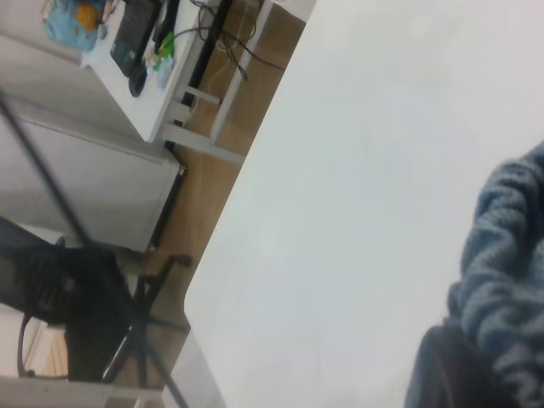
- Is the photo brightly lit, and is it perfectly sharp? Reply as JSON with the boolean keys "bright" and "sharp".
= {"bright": true, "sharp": false}
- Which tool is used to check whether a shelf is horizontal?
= A spirit level
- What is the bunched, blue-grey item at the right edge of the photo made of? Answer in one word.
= Fabric
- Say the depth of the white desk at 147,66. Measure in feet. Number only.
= 6.0
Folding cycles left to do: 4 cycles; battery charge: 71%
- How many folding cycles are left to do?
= 4 cycles
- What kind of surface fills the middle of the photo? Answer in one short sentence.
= It is a plain white tabletop.
